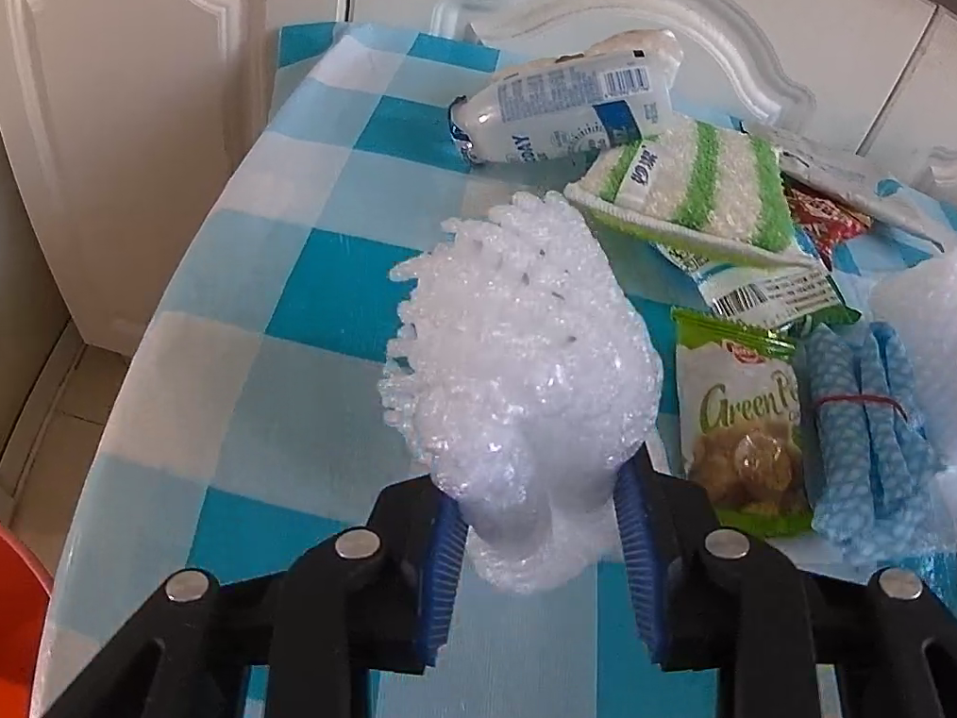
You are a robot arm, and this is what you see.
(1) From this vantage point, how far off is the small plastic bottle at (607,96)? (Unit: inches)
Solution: 9.2 inches
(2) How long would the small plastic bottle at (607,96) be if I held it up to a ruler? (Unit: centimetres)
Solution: 10.1 centimetres
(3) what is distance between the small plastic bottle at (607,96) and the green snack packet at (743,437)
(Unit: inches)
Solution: 5.8 inches
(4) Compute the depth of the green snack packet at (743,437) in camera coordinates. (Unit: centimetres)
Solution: 17.4 centimetres
